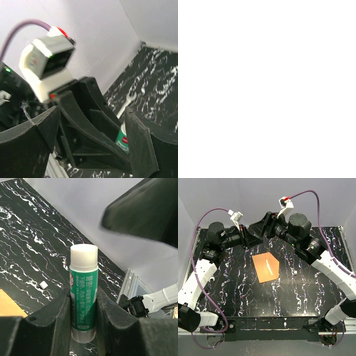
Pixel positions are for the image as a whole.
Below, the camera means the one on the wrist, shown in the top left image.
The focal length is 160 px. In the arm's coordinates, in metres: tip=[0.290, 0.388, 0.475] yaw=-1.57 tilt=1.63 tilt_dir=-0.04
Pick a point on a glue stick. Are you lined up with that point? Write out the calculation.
Glue stick: at (122, 139)
Where the gripper would land if lowered straight down: (118, 133)
Error right in the image ~ 0.005 m
Error up in the image ~ -0.008 m
Image right, in the arm's axes = (cos(yaw), sin(yaw)) = (cos(-1.57), sin(-1.57)) = (0.001, -1.000)
Image up, in the arm's axes = (-sin(yaw), cos(yaw)) = (1.000, 0.001)
Move = error right * image right + error up * image up = 0.005 * (0.001, -1.000) + (-0.008) * (1.000, 0.001) = (-0.008, -0.005) m
Goal = tip + move = (0.290, 0.388) + (-0.008, -0.005) = (0.282, 0.383) m
Distance to move = sqrt((-0.008)**2 + (-0.005)**2) = 0.009 m
Lined up (within 0.02 m)? 0.009 < 0.02, so yes
